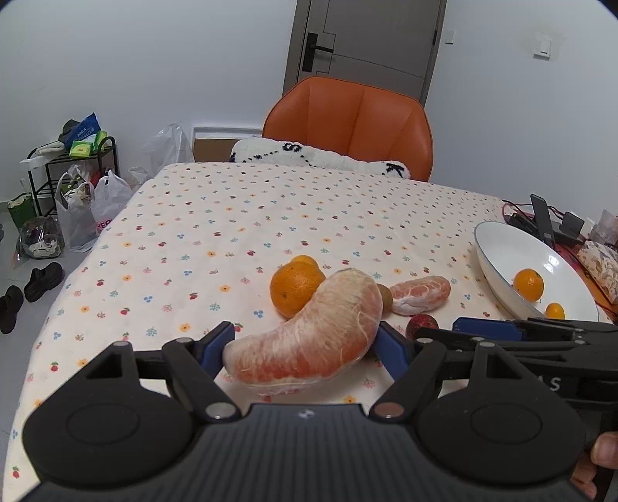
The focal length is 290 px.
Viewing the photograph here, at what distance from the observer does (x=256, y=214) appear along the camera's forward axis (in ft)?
1.039

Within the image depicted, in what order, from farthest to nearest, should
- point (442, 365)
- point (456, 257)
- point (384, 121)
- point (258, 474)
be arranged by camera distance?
1. point (384, 121)
2. point (456, 257)
3. point (442, 365)
4. point (258, 474)

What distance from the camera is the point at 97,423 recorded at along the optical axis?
44 millimetres

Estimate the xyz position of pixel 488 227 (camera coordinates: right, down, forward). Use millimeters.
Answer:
(239, -40, 319)

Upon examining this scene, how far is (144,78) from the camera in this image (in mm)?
1188

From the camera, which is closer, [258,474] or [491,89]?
[258,474]

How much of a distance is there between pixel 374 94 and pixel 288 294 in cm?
77.5

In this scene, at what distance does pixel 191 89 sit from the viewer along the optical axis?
51.56 inches

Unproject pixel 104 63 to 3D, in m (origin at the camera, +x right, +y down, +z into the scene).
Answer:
(-1.153, -1.116, 1.043)

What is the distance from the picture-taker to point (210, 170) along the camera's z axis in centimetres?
41.1

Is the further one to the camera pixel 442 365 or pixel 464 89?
pixel 464 89

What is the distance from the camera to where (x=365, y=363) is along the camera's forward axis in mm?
185

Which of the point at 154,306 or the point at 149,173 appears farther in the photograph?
the point at 149,173

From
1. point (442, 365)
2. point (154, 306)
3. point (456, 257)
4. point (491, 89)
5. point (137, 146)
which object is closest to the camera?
point (442, 365)

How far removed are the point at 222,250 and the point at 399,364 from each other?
0.194 m

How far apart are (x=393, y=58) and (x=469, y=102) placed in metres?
0.530

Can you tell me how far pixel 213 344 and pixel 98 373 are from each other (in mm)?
57

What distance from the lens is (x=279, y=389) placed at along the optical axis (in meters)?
0.121

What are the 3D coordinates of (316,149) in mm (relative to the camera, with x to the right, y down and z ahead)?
(30, -288, 724)

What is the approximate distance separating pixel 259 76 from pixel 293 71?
0.187 metres

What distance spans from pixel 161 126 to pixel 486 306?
68.49 inches

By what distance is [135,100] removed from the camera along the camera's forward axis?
125.5 cm

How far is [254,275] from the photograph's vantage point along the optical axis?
239mm
